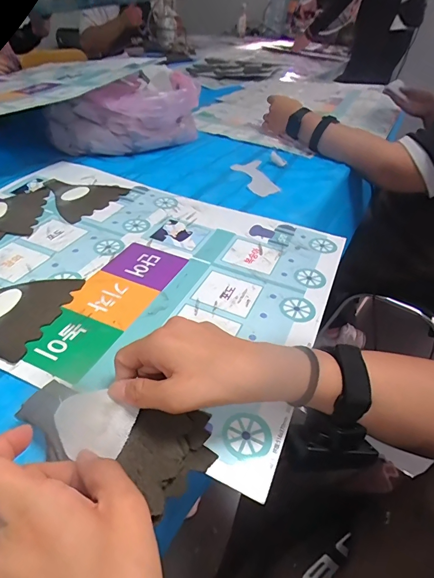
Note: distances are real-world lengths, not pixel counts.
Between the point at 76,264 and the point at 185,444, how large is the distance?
0.908 feet

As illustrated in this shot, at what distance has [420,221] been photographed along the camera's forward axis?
742 millimetres

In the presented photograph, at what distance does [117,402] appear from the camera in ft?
0.897

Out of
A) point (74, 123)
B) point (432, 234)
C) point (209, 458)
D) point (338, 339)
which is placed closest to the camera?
point (209, 458)

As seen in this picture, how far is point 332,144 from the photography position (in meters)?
0.757

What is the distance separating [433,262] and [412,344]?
0.247m

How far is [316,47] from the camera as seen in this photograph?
172.9cm

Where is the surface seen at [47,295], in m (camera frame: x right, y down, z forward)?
(-0.189, 0.008, 0.395)

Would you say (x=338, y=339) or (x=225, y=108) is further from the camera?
(x=338, y=339)

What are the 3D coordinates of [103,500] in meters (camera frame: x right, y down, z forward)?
(-0.062, 0.115, 0.192)

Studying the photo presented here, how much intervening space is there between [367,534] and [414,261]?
2.350 feet

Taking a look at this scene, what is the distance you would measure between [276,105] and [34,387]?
76.8cm

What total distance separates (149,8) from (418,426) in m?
2.370

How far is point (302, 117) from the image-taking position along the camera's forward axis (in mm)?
762

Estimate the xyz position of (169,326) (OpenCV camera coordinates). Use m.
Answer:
(-0.038, 0.030, 0.282)

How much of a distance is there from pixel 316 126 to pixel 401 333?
57.2 centimetres

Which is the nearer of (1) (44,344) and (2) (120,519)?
(2) (120,519)

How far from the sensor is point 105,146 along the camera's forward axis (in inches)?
27.16

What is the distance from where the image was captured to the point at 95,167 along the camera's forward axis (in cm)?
66.8

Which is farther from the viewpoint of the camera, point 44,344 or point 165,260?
point 165,260

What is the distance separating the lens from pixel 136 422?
0.886ft

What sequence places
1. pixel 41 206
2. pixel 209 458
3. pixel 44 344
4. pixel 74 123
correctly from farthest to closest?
pixel 74 123 > pixel 41 206 > pixel 44 344 > pixel 209 458

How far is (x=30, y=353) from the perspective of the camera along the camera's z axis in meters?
0.331
